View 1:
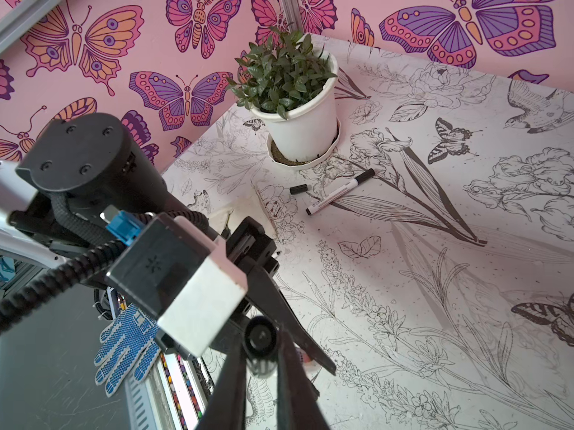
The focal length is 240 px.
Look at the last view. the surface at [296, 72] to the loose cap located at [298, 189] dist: 19.5 cm.
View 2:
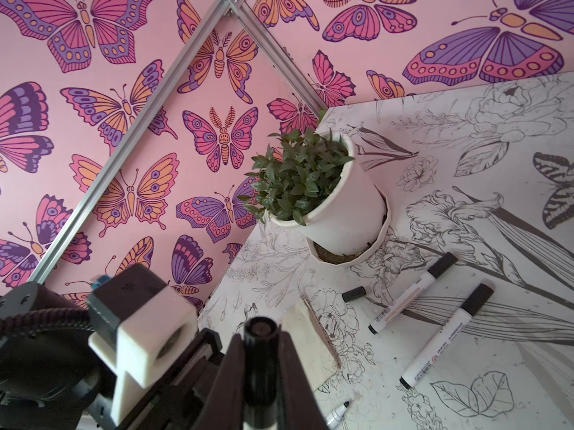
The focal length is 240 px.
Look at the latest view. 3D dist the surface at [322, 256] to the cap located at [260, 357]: 39.8 cm.
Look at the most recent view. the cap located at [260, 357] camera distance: 7.8 cm.
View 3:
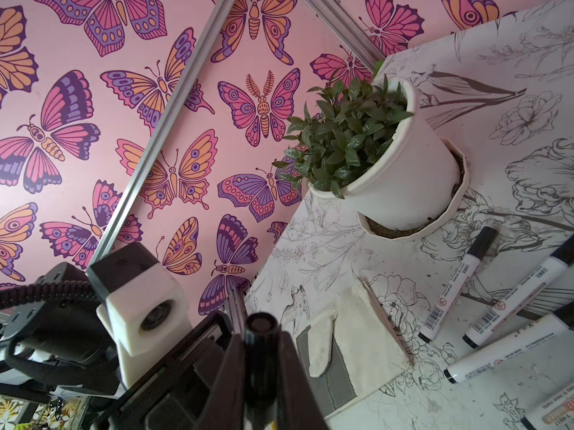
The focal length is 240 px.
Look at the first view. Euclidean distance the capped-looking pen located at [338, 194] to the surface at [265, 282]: 32.3 cm.
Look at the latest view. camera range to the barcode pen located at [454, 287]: 29.2 cm.
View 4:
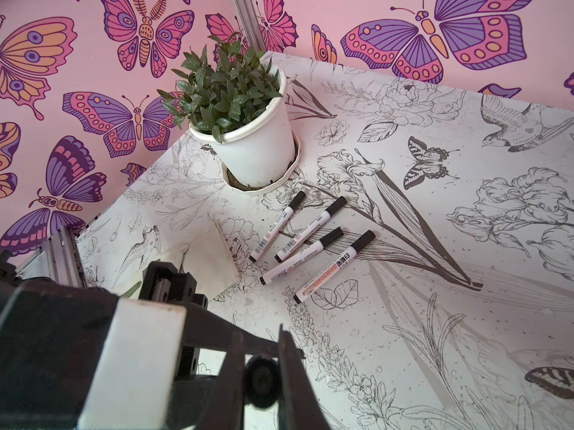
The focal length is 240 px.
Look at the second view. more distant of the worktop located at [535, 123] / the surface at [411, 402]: The worktop located at [535, 123].
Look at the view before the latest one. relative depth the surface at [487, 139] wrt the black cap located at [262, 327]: 26.1 cm.
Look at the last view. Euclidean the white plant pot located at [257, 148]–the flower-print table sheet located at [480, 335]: 33.6 cm.
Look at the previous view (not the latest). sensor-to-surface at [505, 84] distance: 36.0 cm.
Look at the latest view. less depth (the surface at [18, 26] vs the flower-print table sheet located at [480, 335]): The flower-print table sheet located at [480, 335].
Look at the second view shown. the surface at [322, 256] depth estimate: 46.9 cm.
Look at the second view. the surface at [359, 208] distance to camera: 36.9 cm.
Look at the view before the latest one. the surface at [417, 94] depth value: 27.8 cm.
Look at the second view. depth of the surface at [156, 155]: 59.0 cm.
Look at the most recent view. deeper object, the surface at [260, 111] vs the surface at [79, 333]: The surface at [260, 111].
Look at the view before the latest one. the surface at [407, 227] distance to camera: 36.7 cm.
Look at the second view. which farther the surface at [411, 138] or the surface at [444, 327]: The surface at [411, 138].
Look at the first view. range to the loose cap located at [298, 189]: 48.9 cm.
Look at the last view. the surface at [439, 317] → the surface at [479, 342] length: 3.7 cm.
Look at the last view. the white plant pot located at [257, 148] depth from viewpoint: 36.5 cm.
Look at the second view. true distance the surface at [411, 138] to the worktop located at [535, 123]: 15.4 cm.
